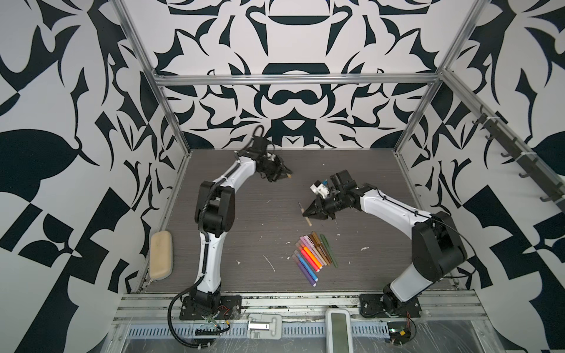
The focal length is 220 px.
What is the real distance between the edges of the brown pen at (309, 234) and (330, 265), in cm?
13.8
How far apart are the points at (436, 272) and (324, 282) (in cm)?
43.6
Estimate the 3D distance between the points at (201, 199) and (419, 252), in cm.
53.2
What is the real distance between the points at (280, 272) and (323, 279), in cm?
15.9
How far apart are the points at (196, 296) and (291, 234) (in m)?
0.411
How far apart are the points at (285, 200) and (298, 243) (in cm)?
21.4
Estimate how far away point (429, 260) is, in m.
0.462
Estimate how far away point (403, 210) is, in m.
0.535
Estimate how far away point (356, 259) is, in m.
0.860
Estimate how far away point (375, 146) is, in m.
1.250
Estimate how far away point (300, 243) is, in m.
0.889
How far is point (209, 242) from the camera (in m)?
0.604
